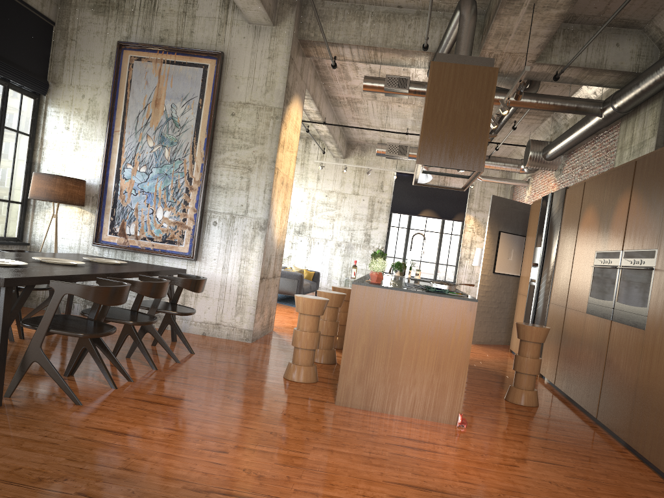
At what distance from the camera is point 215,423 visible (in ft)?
15.5

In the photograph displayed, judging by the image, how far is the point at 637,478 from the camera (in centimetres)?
481

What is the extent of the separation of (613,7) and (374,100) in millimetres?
6867

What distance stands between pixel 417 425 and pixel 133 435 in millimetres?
2602

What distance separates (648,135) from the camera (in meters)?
8.17

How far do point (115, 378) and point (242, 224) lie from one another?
3.48m

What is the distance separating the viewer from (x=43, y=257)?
6658 millimetres

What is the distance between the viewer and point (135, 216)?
869 centimetres

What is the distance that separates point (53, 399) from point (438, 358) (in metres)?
3.49

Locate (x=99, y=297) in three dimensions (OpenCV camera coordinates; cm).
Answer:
(-191, 25, 473)

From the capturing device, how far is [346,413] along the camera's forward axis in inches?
218

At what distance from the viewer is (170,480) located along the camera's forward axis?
3.54 meters

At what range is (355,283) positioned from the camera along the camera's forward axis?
5.75 m

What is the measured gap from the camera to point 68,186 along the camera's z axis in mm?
8206

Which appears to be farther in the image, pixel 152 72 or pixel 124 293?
pixel 152 72

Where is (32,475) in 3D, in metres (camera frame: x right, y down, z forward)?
(-1.75, 1.21, 3.36)

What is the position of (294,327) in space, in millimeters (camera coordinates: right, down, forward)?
(-716, 1125, 10848)

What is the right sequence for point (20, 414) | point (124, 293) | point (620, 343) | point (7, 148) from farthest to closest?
point (7, 148) > point (620, 343) > point (124, 293) > point (20, 414)

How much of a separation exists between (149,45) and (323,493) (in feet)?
24.0

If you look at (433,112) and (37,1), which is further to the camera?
(37,1)

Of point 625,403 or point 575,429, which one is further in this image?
point 575,429

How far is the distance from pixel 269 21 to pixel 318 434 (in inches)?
239

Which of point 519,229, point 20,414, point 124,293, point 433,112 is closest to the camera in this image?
point 20,414
